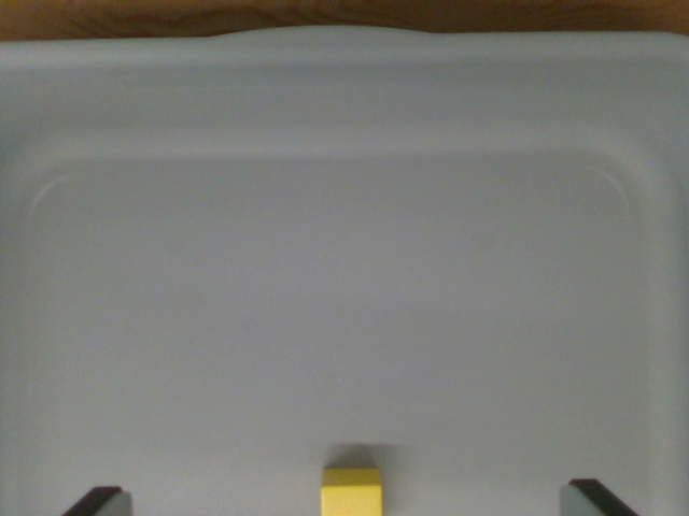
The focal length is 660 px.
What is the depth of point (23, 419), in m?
0.52
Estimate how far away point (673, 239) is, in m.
0.53
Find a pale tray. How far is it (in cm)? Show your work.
Position in the image: (345, 269)
Edge pixels: (344, 28), (344, 460)
Apparent span = 460 - 28 = 432 px
Real span ≈ 32.8 cm
Distance from the camera = focal length · real span / apparent span = 660 · 32.8 / 432 = 50.1 cm
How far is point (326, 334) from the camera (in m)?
0.53
